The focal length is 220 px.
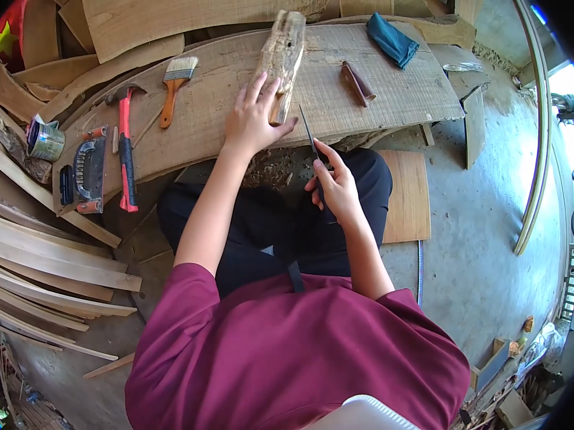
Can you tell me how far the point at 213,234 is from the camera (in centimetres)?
34.2

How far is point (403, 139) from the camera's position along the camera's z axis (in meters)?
0.757

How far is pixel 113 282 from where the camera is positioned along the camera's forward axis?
57.5 centimetres

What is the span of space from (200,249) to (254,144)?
0.641ft

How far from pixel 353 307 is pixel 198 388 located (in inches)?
9.26

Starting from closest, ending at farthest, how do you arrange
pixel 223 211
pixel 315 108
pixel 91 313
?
pixel 223 211, pixel 315 108, pixel 91 313

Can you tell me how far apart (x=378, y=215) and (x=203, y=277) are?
15.64 inches

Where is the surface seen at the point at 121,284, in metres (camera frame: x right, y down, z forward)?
(-0.594, 0.251, 0.601)

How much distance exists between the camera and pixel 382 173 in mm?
490

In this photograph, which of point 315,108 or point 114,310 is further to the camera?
point 114,310

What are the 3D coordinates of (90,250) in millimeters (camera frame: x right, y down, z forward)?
(-814, 141, 636)

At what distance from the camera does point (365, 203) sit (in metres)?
0.470

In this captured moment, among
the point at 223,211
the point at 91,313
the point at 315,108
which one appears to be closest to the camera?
the point at 223,211

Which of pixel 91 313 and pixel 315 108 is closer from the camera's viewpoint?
pixel 315 108

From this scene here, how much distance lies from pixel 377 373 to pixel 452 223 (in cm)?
84.8

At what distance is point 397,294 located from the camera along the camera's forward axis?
359 millimetres

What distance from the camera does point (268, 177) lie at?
28.51 inches

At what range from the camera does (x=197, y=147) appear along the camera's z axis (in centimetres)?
40.5

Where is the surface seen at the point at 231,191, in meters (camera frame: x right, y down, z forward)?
(-0.091, -0.039, 0.355)

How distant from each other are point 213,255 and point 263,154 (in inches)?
18.31

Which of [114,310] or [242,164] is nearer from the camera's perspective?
[242,164]

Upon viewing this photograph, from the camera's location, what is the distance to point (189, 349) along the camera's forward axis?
0.679 ft

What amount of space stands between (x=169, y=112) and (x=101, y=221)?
645mm
